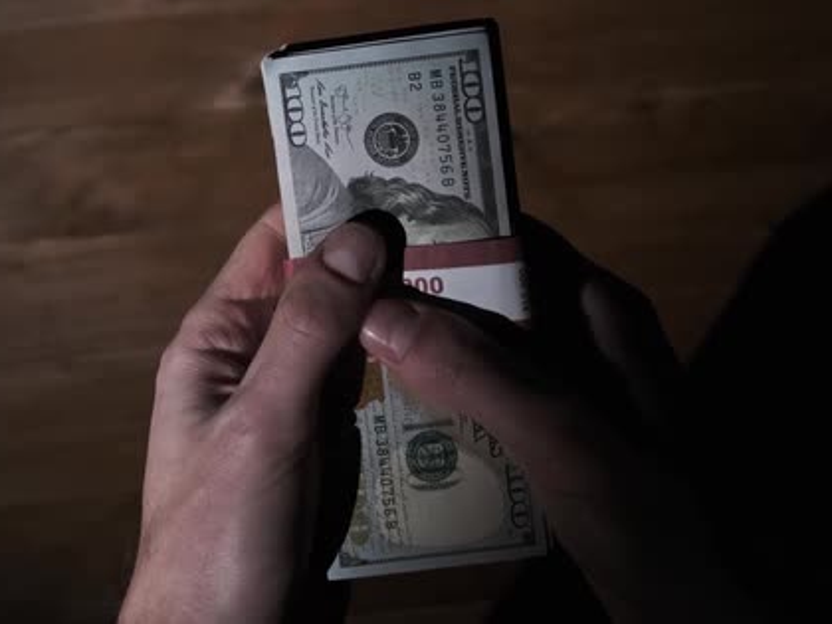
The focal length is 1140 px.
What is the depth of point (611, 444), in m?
0.28
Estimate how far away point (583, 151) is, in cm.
38.8
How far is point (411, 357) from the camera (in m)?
0.29
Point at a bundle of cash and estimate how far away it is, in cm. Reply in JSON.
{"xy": [446, 203], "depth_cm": 33.0}
